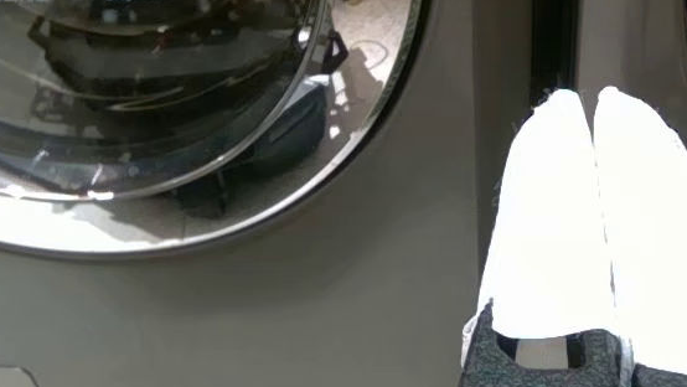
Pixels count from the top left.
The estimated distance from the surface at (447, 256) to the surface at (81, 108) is 0.302 metres.
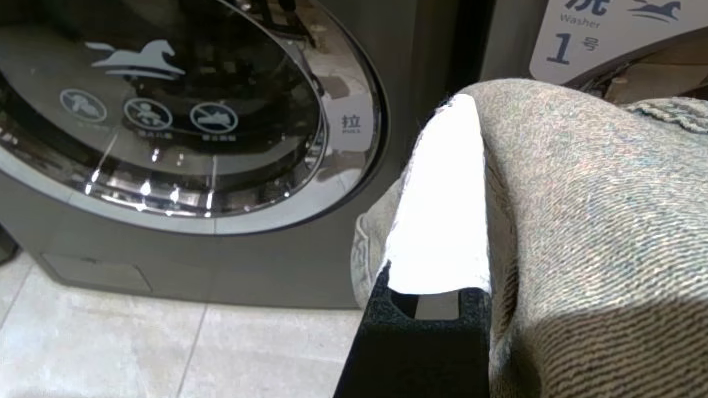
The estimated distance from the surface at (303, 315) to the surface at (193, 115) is 0.565 metres.
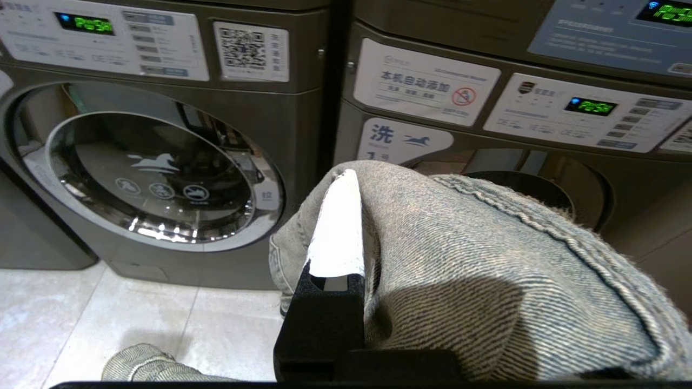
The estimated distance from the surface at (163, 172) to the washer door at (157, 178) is 0.031 metres.
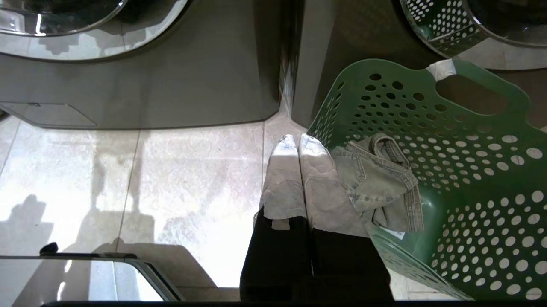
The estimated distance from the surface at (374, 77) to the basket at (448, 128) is 0.165 metres.
